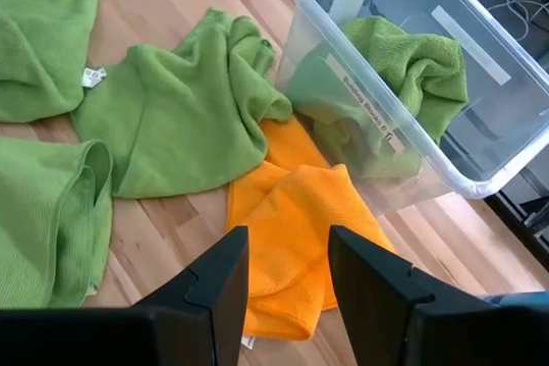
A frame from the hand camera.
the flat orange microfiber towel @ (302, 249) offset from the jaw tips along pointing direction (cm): 19.1
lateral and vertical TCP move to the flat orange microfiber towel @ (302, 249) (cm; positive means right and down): +3.0, +12.2
